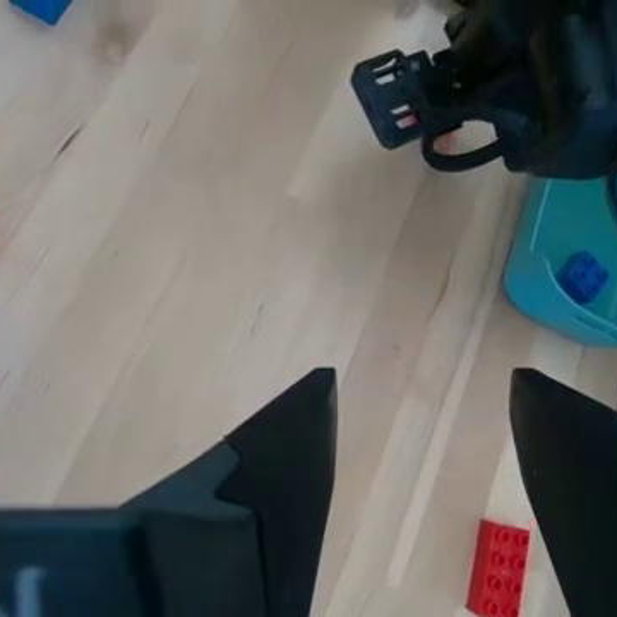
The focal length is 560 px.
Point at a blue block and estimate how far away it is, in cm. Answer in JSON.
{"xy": [583, 273], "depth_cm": 46.9}
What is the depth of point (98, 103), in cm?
38.5
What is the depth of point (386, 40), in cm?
47.4
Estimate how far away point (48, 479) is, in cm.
33.3
